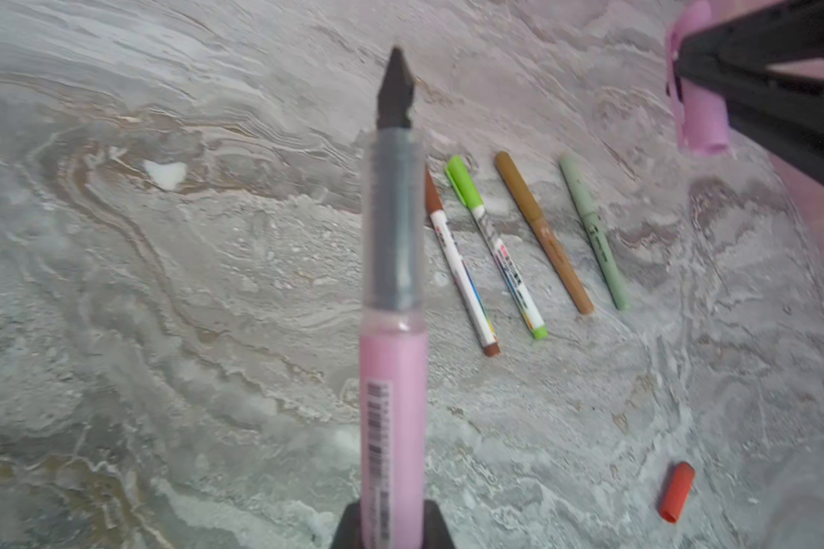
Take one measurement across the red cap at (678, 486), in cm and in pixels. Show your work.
Real span ~ 4.2 cm
Endpoints: (665, 520), (688, 464)
Span in pixels = sqrt((688 - 665)**2 + (520 - 464)**2) = 61 px
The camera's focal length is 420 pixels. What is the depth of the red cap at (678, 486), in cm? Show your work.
Depth = focal length * real span / span in pixels = 420 * 4.2 / 61 = 28.9 cm
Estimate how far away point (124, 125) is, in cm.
24.0
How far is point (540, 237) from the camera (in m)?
0.334
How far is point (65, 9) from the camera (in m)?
0.249
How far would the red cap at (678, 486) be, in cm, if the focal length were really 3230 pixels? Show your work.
Depth = focal length * real span / span in pixels = 3230 * 4.2 / 61 = 222.4 cm
